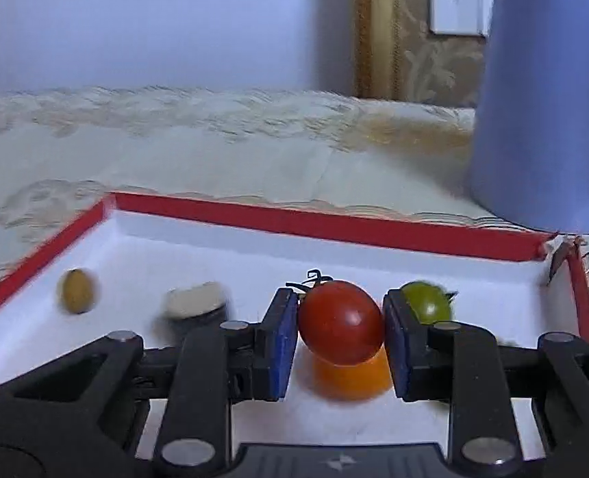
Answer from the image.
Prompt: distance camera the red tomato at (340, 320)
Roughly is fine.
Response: 13 cm

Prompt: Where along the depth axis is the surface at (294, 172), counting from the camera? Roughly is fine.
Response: 46 cm

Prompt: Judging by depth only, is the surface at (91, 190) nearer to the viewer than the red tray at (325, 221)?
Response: no

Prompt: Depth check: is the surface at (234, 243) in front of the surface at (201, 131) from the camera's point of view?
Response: yes

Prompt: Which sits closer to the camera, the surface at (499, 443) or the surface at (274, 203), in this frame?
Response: the surface at (499, 443)

